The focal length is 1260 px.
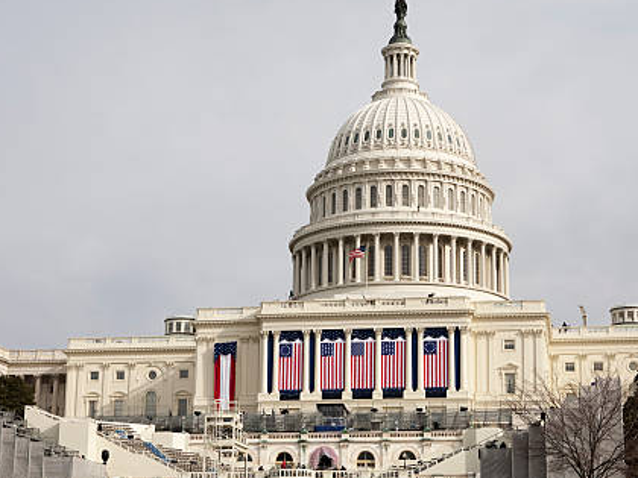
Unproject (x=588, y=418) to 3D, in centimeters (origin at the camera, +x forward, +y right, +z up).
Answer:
(6660, 1435, -955)

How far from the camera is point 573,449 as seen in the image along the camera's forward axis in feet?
214

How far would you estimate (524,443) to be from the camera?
74.9m

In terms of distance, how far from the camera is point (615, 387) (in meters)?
72.8

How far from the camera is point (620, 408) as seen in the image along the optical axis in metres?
68.6

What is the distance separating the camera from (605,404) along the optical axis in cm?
6805

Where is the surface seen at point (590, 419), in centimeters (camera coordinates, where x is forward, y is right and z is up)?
(6579, 1426, -951)

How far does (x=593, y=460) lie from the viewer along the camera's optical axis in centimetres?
6458

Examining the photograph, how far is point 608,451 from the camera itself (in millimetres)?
66842

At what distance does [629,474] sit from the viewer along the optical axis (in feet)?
243

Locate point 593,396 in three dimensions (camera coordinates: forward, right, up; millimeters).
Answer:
(72601, 15911, -9171)

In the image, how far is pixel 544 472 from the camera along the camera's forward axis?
71873mm

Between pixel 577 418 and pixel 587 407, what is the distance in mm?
1181
